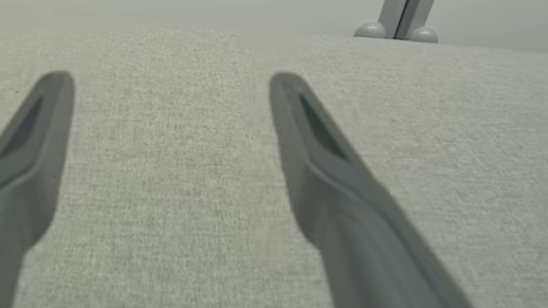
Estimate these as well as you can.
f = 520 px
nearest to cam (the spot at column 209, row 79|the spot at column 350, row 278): The spot at column 350, row 278
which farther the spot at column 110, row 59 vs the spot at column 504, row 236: The spot at column 110, row 59
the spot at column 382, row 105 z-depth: 31.8 cm
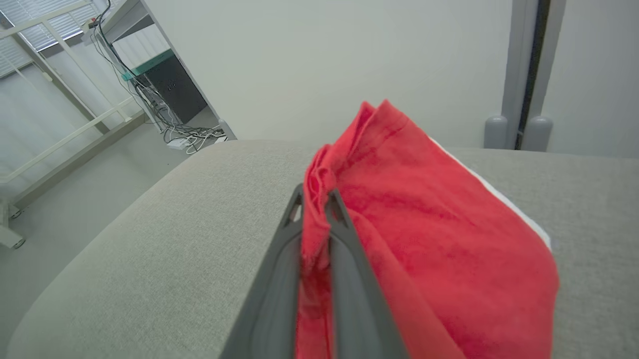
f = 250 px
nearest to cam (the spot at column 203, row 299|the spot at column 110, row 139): The spot at column 203, row 299
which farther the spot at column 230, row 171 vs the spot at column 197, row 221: The spot at column 230, row 171
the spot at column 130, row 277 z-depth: 29.8 cm
